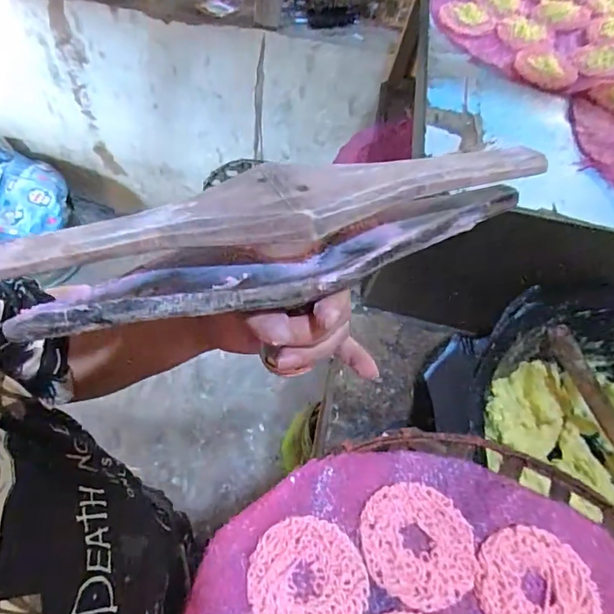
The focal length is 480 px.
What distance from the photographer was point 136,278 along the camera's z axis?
220mm

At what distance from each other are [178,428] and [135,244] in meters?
1.208

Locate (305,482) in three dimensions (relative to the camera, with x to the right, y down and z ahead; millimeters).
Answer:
(-5, 129, 363)

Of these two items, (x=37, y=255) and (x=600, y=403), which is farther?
(x=600, y=403)

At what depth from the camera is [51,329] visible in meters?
0.202

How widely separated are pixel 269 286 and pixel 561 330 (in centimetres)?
47.9

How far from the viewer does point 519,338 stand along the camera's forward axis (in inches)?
22.26

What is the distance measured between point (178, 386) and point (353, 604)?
3.760ft

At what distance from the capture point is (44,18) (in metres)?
1.079

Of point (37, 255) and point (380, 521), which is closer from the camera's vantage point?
point (37, 255)

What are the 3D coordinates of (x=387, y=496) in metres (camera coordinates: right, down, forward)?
(0.056, 0.140, 0.373)

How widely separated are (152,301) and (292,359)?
8.3cm

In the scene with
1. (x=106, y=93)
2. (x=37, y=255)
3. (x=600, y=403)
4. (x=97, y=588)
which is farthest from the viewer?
(x=106, y=93)

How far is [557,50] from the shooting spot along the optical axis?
706mm

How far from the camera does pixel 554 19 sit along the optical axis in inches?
29.13

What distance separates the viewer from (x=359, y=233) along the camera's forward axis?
0.247m

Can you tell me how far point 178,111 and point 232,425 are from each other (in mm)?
900

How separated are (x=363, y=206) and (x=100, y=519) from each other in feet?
0.698

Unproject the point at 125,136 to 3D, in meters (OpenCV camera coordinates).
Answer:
(-0.559, -0.524, 1.372)

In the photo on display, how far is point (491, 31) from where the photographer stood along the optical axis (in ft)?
2.333

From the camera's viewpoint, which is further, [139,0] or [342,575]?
[139,0]

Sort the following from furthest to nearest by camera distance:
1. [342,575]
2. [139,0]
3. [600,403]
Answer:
[139,0], [600,403], [342,575]

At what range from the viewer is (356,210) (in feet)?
0.698
